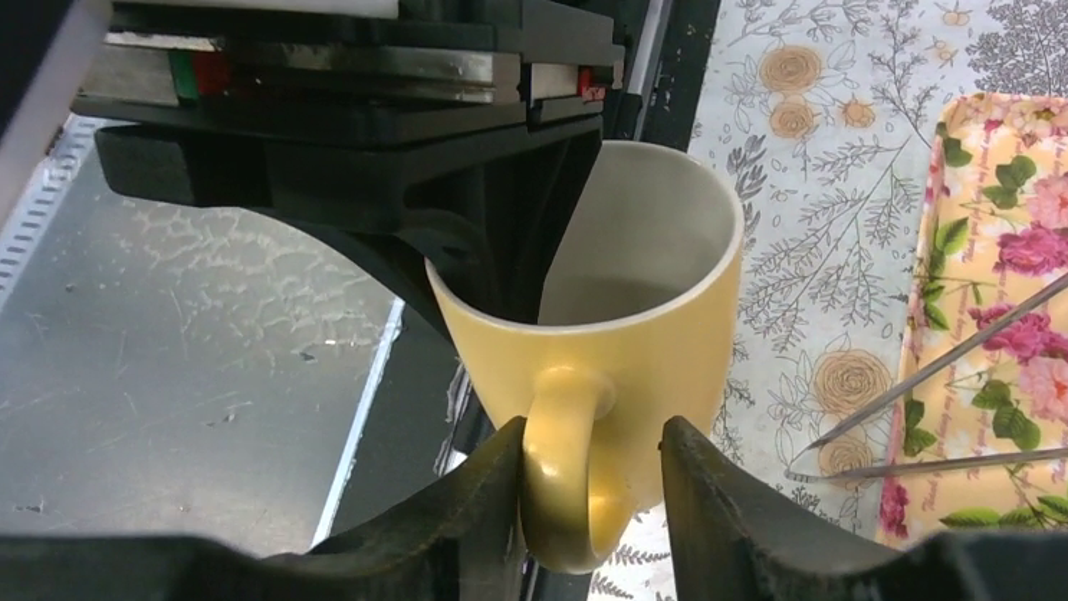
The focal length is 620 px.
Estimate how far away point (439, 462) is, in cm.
35.4
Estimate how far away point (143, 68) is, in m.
0.092
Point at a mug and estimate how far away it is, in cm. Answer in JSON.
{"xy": [618, 365], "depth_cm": 14.1}
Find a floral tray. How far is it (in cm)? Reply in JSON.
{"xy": [1054, 168], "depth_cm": 33.9}
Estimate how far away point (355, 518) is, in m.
0.354
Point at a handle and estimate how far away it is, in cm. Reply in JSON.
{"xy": [575, 502], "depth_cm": 12.0}
